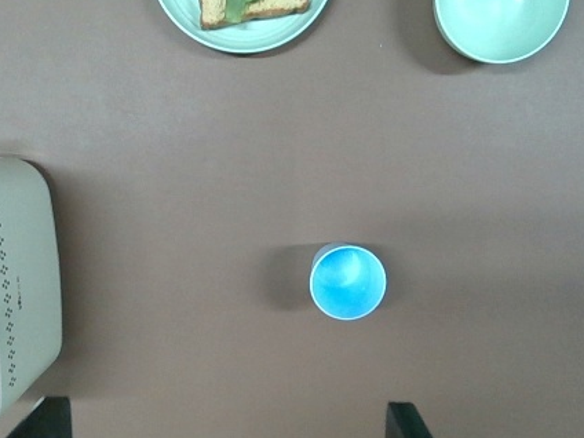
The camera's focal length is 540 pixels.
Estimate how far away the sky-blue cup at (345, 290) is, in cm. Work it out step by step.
Real size ≈ 8.5 cm
Edge pixels: (339, 319), (356, 245)
Apparent size = √((356 - 339)² + (319 - 245)²) = 76 px
Depth = focal length · real size / apparent size = 540 · 8.5 / 76 = 60.4 cm
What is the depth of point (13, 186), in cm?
51.7
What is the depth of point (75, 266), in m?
0.621
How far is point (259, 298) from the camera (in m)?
0.628
